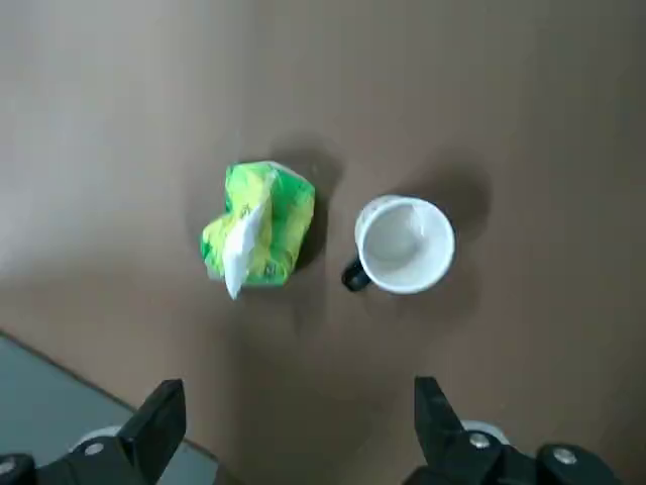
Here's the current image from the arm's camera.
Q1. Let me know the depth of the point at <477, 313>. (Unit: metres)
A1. 0.497

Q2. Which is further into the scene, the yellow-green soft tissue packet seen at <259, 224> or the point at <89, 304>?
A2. point at <89, 304>

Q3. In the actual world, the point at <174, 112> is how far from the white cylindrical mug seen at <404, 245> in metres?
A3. 0.307

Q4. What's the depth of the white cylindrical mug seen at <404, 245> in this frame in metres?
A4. 0.473

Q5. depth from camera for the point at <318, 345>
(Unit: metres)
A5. 0.500

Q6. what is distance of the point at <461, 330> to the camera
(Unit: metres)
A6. 0.501

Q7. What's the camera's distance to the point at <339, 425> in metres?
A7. 0.524

